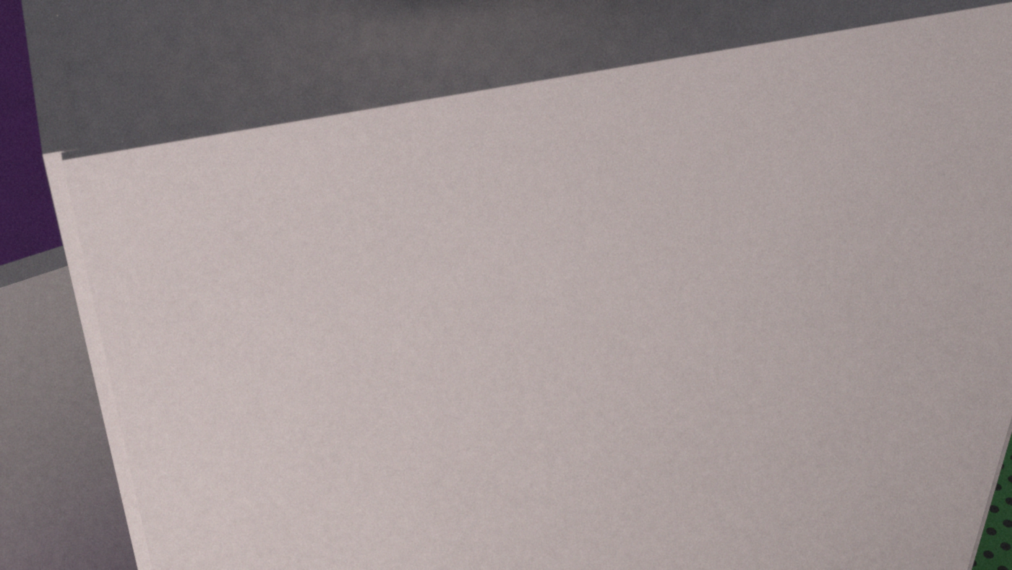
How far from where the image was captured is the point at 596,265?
55.7cm

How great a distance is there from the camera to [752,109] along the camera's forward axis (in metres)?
0.531

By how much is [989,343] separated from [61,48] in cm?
34.9

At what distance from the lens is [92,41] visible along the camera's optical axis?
515mm

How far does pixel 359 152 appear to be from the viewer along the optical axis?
50.0 cm

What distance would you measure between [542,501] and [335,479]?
3.24 inches

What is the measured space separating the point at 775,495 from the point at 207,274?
25.9cm

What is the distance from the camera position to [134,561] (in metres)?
1.279

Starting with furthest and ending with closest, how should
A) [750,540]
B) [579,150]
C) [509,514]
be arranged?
[750,540], [509,514], [579,150]

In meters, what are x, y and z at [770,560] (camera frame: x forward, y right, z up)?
(0.693, 0.106, -0.111)

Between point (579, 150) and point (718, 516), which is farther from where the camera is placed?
point (718, 516)

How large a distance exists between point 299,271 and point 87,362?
65.3 cm

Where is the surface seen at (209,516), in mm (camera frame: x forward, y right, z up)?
(585, -100, -78)

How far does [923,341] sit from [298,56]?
0.259 meters

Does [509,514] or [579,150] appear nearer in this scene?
[579,150]

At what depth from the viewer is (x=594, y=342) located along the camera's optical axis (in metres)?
0.580

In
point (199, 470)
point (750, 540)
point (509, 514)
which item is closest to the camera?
point (199, 470)

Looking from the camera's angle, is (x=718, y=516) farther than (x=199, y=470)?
Yes

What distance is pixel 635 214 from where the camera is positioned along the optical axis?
21.51 inches

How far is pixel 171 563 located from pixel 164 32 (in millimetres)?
189

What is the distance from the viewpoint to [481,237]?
535mm

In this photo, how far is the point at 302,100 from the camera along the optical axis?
49.3 cm

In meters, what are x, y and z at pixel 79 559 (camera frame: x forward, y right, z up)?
(1.250, -0.308, -0.199)
